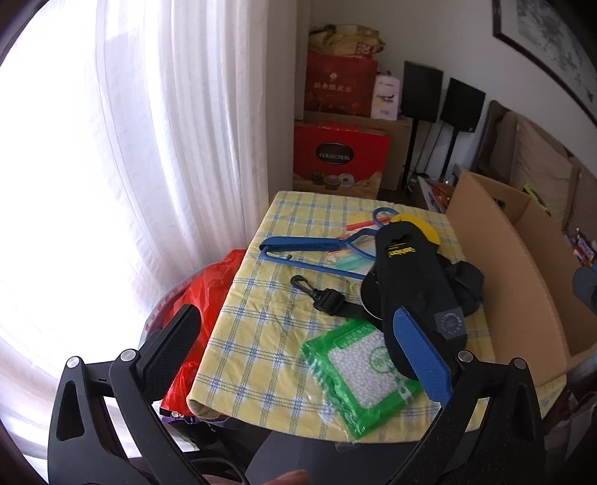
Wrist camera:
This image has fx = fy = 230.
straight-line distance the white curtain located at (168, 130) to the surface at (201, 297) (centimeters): 29.9
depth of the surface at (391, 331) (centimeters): 21.5
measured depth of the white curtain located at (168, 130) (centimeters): 29.5
